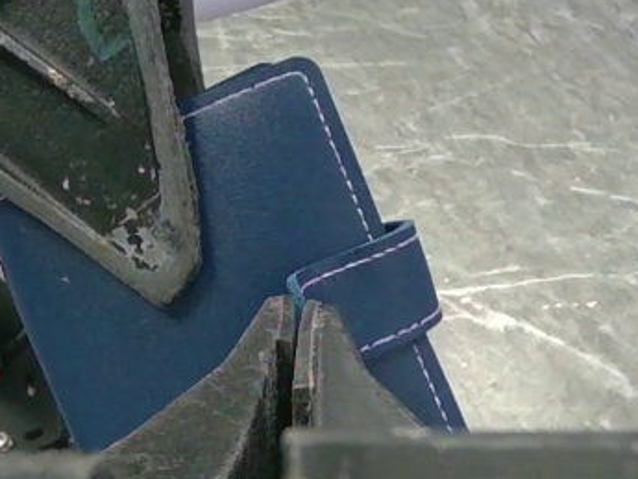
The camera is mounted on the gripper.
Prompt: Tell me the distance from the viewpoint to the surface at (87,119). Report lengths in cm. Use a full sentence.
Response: The distance from the camera to the surface at (87,119) is 15.6 centimeters.

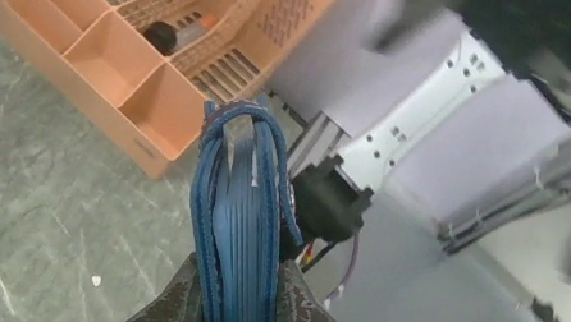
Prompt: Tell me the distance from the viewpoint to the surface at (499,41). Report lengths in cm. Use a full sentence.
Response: The distance from the camera to the surface at (499,41) is 22.2 centimeters.

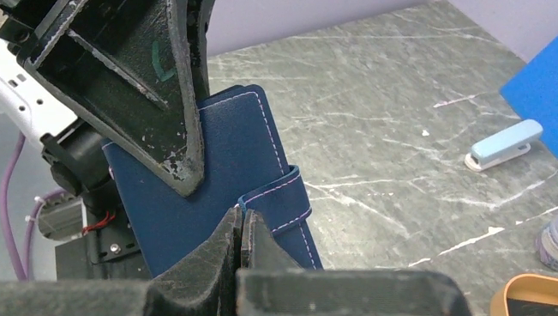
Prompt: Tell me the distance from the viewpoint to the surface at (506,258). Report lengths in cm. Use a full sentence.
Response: The distance from the camera to the surface at (506,258) is 46.9 centimeters.

